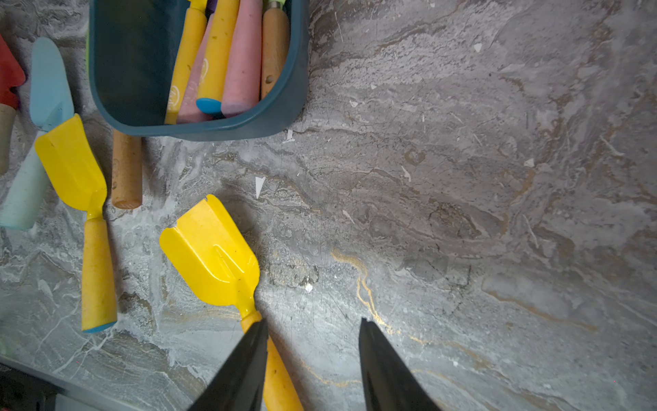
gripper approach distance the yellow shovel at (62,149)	0.175 m
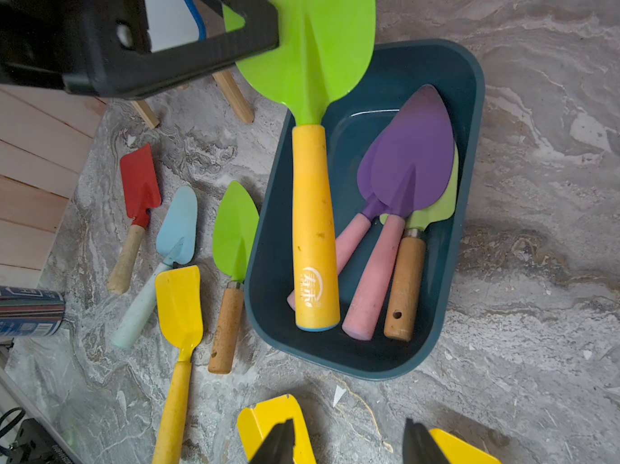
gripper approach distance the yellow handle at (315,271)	0.076 m
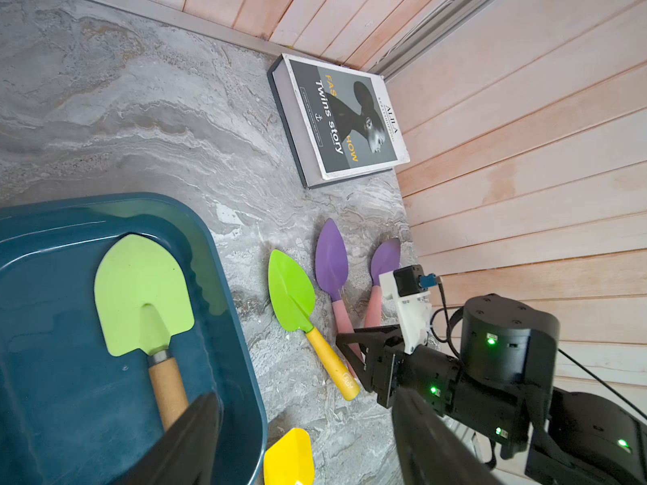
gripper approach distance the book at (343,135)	0.392 m
